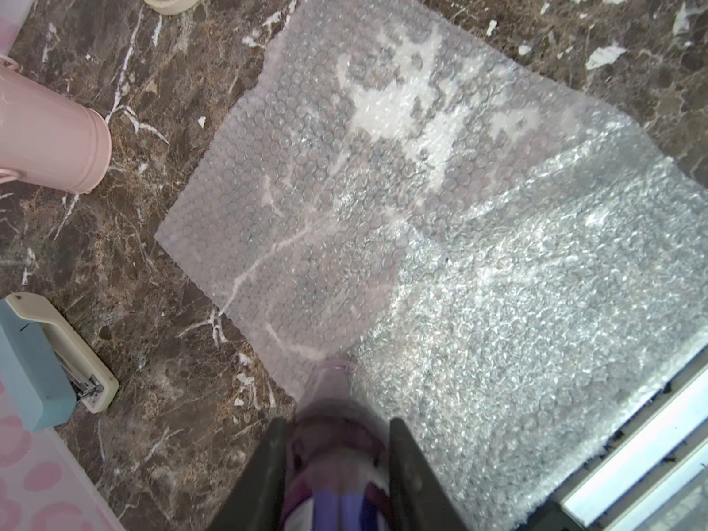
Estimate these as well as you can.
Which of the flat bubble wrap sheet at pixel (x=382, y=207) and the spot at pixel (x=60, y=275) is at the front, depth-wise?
It's the flat bubble wrap sheet at pixel (x=382, y=207).
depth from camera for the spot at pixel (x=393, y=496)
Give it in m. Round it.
Depth: 0.07 m.
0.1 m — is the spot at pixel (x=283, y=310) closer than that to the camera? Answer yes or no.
No
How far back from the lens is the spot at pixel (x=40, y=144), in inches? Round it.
10 in.
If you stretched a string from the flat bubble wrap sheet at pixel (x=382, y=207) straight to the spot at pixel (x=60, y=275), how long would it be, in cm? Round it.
Straight line: 37 cm.
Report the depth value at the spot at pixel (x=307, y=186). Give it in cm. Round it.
The camera is 27 cm from the spot at pixel (x=307, y=186).
